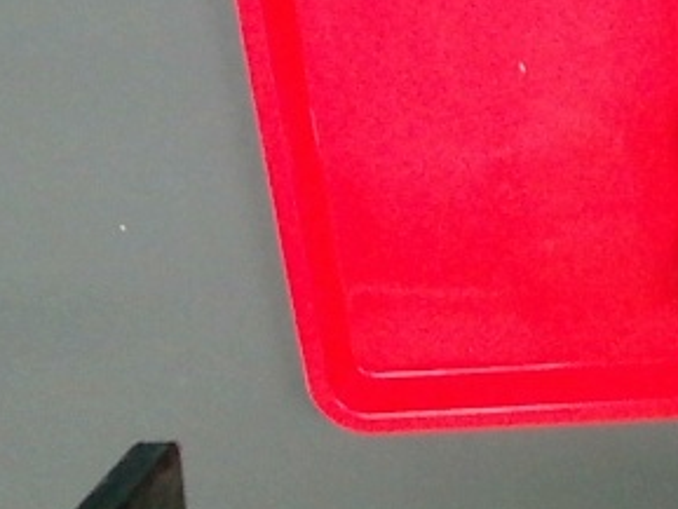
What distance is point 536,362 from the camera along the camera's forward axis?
56.1cm

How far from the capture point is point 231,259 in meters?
0.587

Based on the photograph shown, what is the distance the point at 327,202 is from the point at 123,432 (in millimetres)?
223

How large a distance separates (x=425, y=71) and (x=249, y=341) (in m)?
0.211

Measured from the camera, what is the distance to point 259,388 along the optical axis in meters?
0.618

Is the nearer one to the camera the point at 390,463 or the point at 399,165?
the point at 399,165

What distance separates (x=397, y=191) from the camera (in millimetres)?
543

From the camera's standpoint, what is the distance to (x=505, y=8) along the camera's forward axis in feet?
1.592

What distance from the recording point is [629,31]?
472 mm

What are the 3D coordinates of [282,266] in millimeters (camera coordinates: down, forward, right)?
(6, 581, -33)

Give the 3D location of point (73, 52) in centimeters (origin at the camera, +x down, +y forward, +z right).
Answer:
(-12.0, 56.1, -15.4)

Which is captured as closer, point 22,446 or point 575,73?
point 575,73

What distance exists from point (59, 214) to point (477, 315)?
267mm

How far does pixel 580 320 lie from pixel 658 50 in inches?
6.70

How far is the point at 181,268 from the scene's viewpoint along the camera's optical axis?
23.54 inches

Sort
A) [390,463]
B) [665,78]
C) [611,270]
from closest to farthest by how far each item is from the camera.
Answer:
[665,78] < [611,270] < [390,463]

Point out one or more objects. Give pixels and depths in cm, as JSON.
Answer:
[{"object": "red tray", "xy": [280, 170], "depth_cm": 53.9}]

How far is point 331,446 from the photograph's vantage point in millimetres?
622
